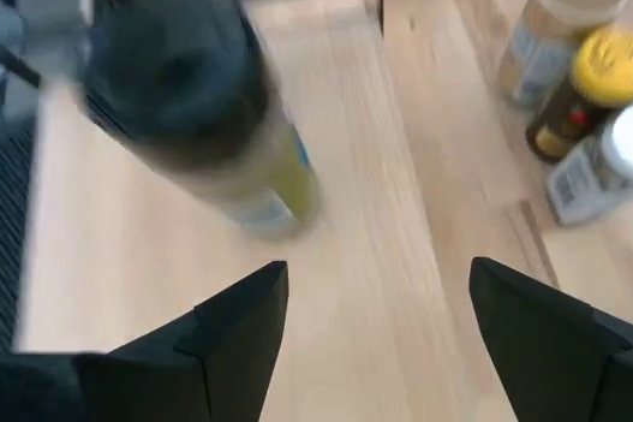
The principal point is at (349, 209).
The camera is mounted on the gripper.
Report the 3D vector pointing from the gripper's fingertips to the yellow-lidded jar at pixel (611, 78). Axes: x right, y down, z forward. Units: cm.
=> (15.1, -10.0, 12.7)
